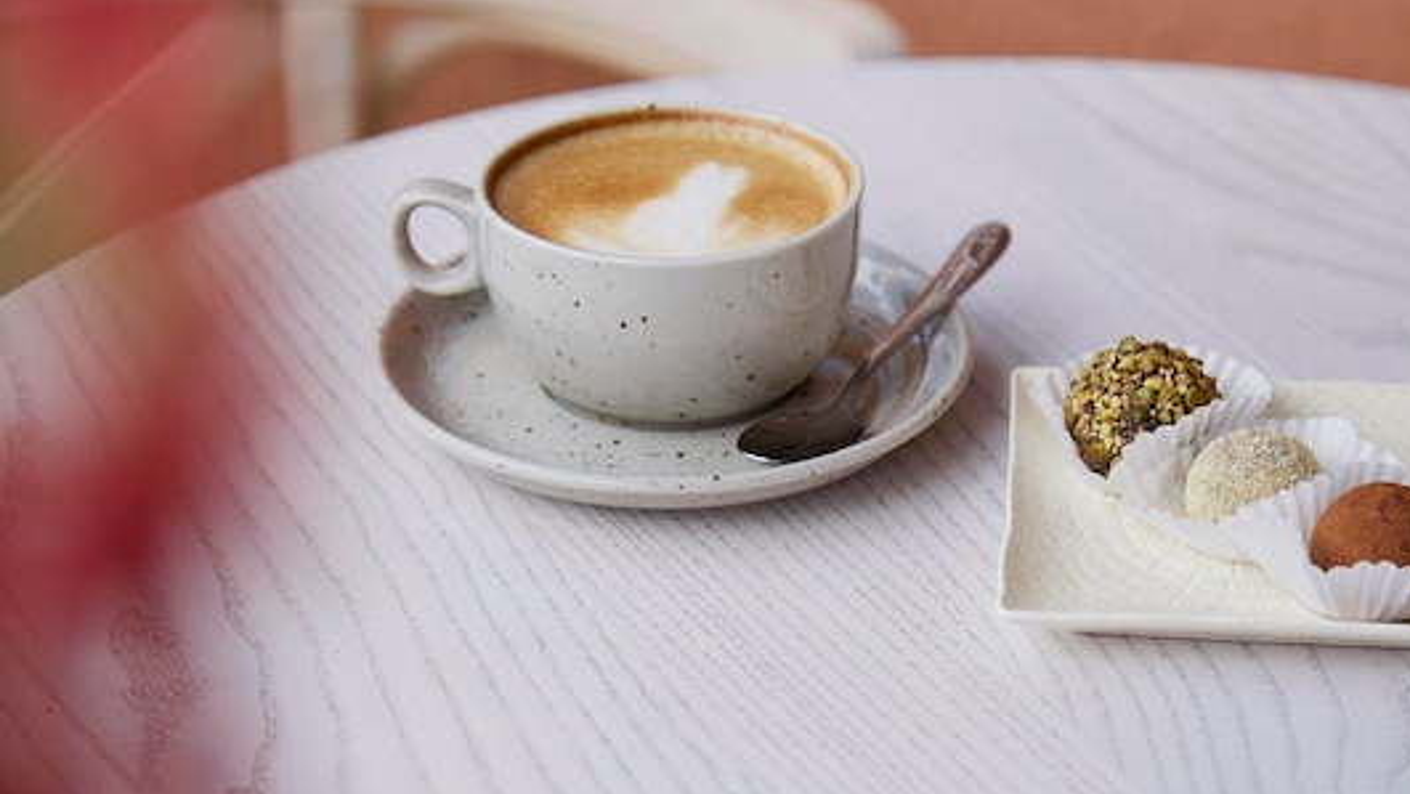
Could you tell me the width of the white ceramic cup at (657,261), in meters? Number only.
0.082
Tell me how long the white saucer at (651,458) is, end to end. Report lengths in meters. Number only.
0.146
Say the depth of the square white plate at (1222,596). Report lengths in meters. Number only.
0.696
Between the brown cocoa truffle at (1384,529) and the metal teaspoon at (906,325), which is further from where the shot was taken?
metal teaspoon
